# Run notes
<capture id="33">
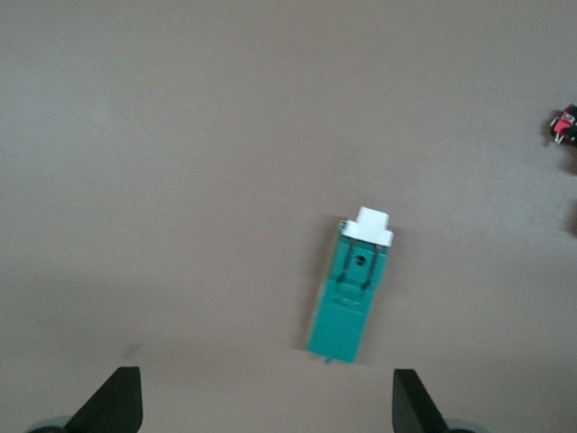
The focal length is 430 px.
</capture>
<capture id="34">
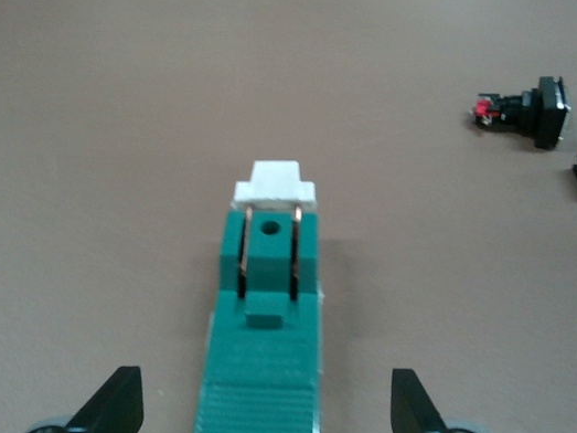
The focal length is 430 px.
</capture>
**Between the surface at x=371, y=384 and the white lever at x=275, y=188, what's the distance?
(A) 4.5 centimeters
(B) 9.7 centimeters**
B

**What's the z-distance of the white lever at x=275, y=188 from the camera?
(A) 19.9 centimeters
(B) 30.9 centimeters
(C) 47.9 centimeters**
A

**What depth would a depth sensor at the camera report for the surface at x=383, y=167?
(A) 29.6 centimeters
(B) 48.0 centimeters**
A

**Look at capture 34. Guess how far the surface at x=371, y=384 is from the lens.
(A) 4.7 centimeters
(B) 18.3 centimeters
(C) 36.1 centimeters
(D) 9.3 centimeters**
B

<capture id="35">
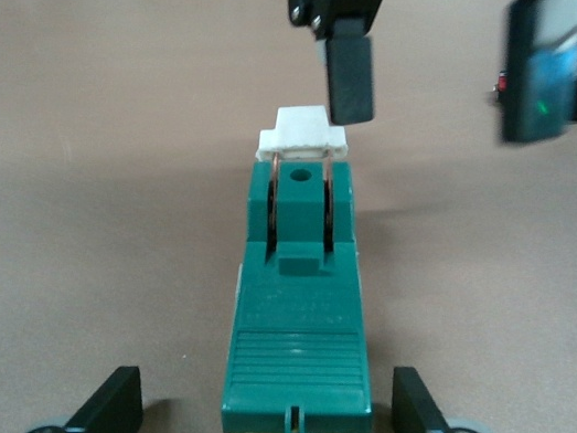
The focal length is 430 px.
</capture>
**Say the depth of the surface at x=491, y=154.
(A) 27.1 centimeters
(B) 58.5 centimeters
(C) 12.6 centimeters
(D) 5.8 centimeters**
A

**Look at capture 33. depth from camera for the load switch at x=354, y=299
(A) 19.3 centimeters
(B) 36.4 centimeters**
B

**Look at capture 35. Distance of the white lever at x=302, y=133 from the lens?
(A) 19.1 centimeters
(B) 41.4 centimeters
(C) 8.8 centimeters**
A

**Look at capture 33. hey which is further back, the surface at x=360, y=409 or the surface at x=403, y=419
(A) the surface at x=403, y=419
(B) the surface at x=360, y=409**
B

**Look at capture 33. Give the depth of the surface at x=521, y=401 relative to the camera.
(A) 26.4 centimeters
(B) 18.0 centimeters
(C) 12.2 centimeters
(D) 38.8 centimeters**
D

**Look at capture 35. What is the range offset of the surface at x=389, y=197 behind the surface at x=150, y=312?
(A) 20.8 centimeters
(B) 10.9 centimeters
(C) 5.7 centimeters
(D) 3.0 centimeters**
C

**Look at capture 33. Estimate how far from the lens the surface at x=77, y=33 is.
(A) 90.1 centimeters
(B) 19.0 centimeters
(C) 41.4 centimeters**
C

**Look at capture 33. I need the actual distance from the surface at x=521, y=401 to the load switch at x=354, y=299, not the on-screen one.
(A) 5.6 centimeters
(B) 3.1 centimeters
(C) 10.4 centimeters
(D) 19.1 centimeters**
D

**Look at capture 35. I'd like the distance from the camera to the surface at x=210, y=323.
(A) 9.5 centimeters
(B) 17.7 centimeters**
B

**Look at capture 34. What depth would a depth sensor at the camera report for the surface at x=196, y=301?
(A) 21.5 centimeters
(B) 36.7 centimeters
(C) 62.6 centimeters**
A

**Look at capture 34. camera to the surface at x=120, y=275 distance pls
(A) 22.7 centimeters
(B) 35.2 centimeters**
A

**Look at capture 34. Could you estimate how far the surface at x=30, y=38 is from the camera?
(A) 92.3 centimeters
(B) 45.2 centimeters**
B

